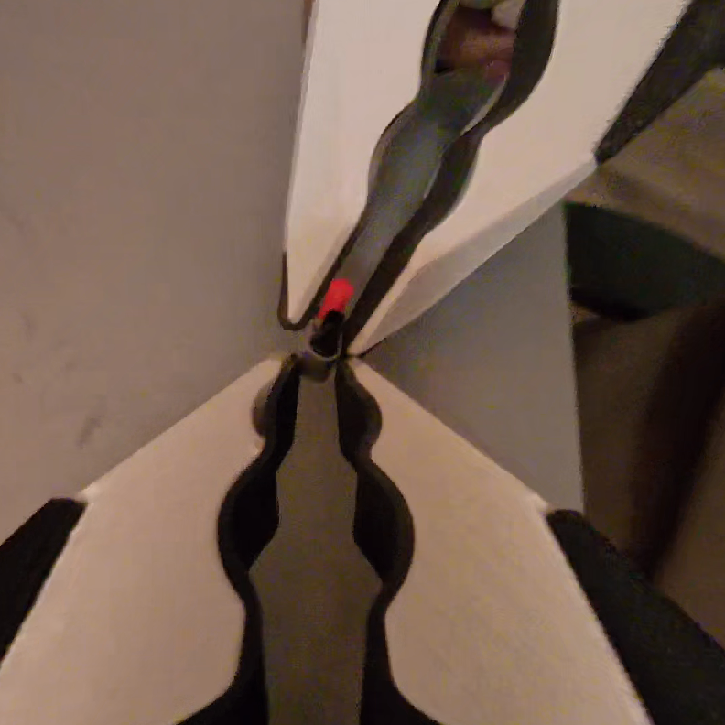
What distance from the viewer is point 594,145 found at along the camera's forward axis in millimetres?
157

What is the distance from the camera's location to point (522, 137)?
0.502ft

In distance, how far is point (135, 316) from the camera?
185 millimetres

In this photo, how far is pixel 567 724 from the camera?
0.066m

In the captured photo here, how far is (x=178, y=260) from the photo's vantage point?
0.200 meters

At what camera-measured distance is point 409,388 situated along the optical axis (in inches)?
8.47

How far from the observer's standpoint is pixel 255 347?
0.648 feet

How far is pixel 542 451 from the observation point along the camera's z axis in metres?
0.227

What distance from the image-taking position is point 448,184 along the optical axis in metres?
0.157
